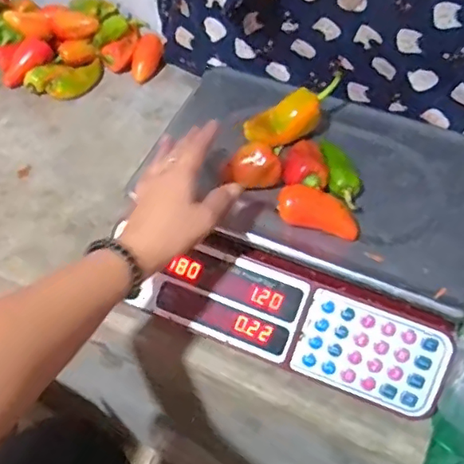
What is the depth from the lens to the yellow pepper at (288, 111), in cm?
59.6
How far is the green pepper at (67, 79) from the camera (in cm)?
82.0
